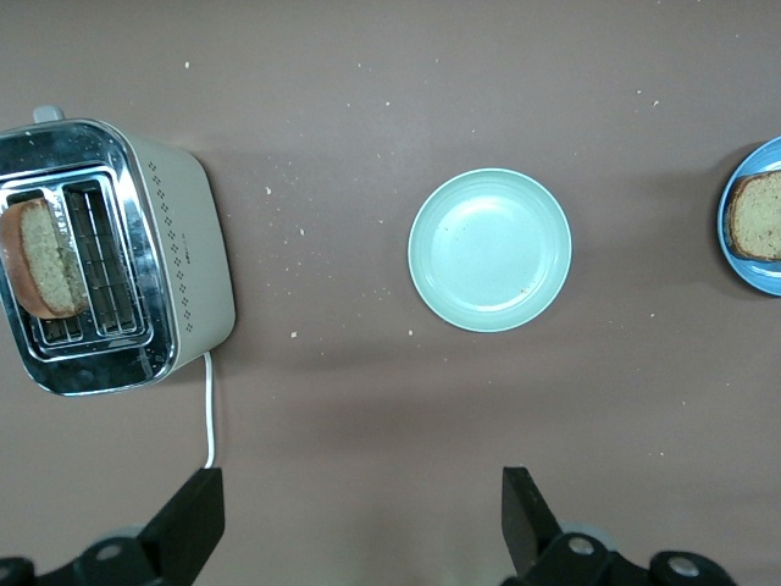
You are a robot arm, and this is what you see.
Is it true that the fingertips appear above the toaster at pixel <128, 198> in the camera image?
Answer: No.
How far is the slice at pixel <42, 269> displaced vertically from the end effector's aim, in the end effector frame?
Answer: About 0.066 m up.
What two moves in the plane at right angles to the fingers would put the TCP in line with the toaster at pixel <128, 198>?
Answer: Slide 0.224 m to the left and 0.128 m up.
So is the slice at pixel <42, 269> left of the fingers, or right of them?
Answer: Left, as far as I can tell.
